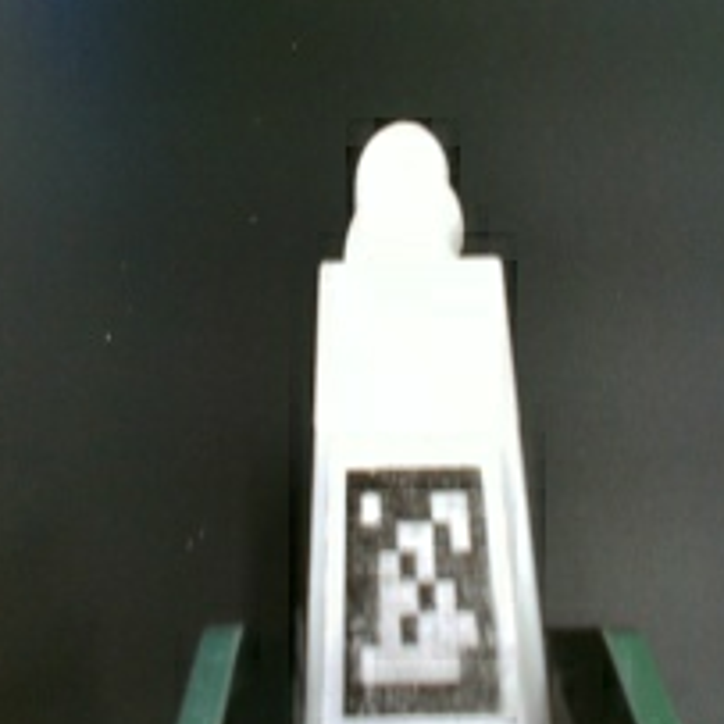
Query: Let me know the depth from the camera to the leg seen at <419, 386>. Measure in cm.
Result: Roughly 7.3 cm.
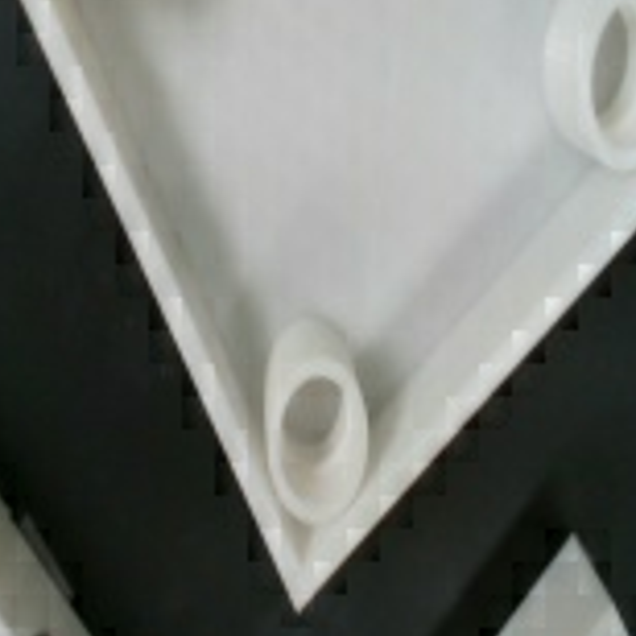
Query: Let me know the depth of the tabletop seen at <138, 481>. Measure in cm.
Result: Roughly 23.2 cm.
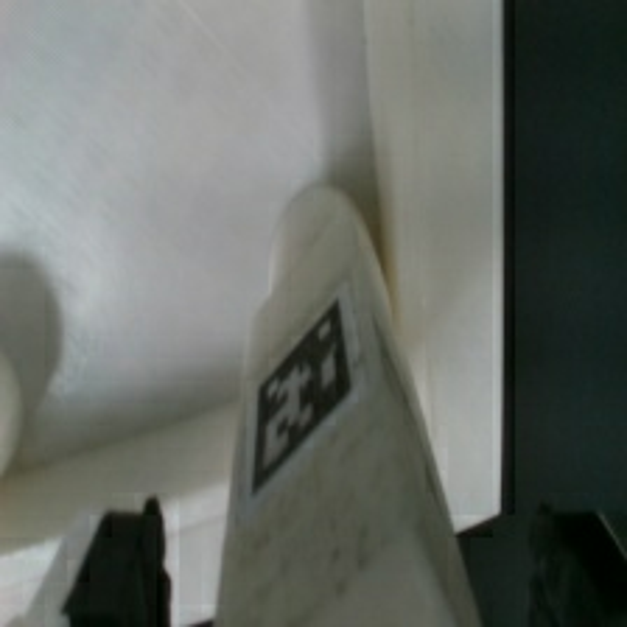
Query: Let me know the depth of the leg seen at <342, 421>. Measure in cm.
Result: Roughly 7.1 cm.
